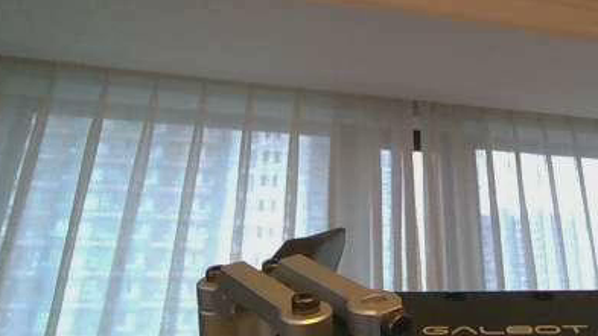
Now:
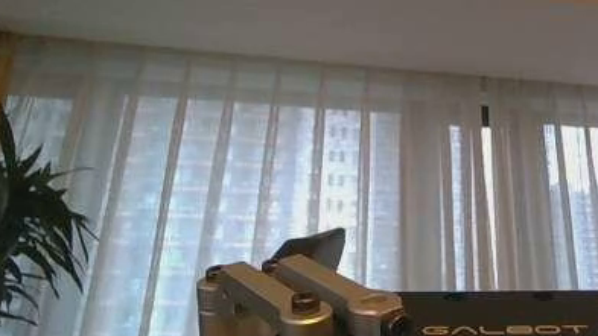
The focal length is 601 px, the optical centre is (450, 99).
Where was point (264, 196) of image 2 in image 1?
[183, 222]
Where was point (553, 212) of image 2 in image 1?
[483, 236]
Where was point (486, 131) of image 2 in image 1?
[417, 155]
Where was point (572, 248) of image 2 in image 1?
[502, 273]
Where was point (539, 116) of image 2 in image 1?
[471, 141]
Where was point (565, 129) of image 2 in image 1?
[496, 154]
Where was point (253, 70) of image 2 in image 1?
[176, 90]
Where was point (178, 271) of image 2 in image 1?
[86, 303]
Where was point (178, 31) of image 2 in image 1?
[95, 47]
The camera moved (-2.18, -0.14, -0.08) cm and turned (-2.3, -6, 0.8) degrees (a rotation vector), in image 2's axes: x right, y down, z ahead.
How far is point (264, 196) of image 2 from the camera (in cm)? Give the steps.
In image 1: (183, 222)
Lens distortion: small
Without the rotation = (183, 222) rotated by (2.3, 6, -0.8) degrees = (258, 196)
Parallax in x = 258 - 264 = -6 px, too small to triangulate
Estimated depth ≈ 235.6 cm
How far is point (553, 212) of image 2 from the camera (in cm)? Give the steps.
In image 1: (483, 236)
Lens distortion: small
Without the rotation = (483, 236) rotated by (2.3, 6, -0.8) degrees = (548, 211)
Parallax in x = 548 - 553 = -5 px, too small to triangulate
Estimated depth ≈ 265.8 cm
